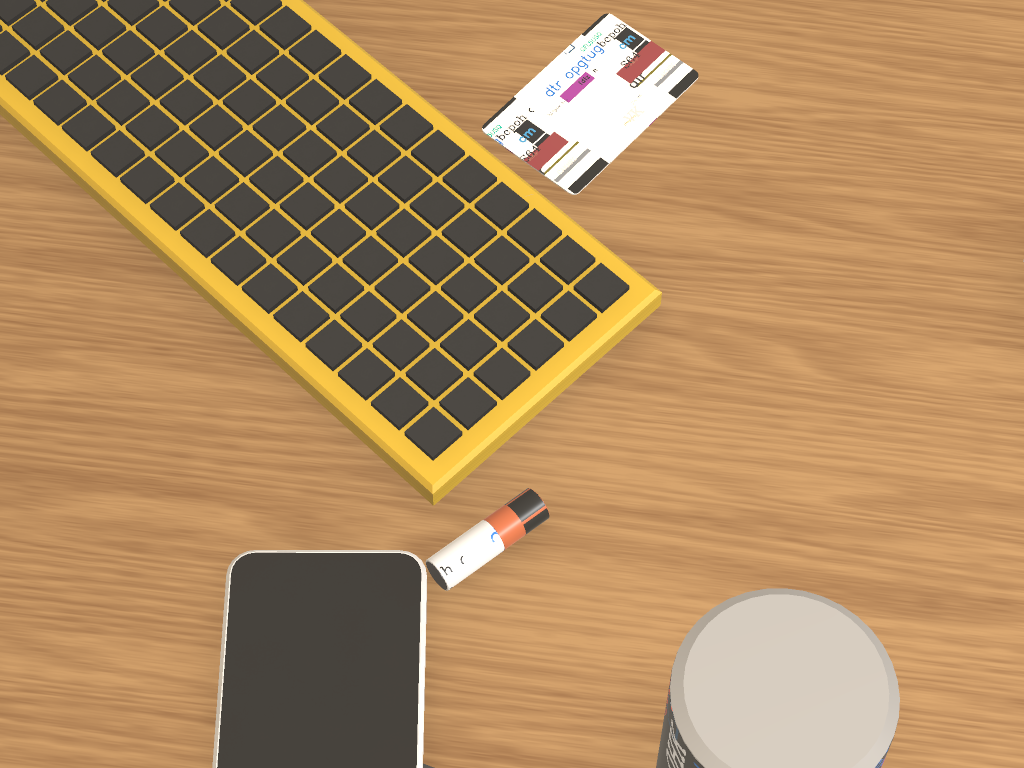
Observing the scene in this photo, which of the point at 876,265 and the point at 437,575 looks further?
the point at 876,265

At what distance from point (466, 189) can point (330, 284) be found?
0.236ft

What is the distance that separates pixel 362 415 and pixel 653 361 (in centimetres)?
12.2

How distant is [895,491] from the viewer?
2.885ft

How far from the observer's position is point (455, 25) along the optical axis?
995 millimetres

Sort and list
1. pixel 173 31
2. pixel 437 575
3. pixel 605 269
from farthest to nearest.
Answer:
1. pixel 173 31
2. pixel 605 269
3. pixel 437 575

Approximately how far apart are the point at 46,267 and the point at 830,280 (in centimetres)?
32.5

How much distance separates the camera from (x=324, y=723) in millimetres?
821

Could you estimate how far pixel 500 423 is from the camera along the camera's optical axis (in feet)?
2.881

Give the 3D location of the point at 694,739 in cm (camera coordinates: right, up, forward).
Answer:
(5.8, -11.3, 71.2)

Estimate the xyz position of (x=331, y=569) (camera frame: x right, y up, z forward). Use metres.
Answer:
(-0.069, -0.071, 0.852)

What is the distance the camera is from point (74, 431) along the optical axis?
2.927 feet

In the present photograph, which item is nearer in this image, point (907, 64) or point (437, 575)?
point (437, 575)

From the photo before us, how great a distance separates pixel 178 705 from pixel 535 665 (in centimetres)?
13.4

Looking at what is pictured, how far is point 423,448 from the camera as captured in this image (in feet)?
2.852

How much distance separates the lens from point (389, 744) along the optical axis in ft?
2.681

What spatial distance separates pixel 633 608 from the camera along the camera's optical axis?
0.854 meters
